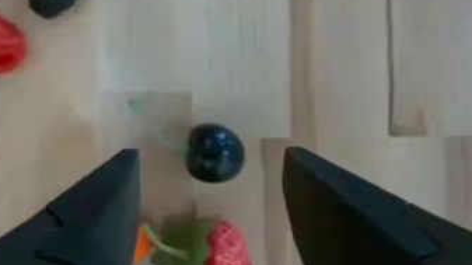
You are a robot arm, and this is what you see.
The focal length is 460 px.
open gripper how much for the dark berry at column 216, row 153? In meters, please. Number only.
0.024
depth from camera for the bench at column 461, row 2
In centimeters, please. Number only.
20.5
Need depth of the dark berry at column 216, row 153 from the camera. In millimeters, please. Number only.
184
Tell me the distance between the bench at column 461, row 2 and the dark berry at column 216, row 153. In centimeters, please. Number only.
13.2
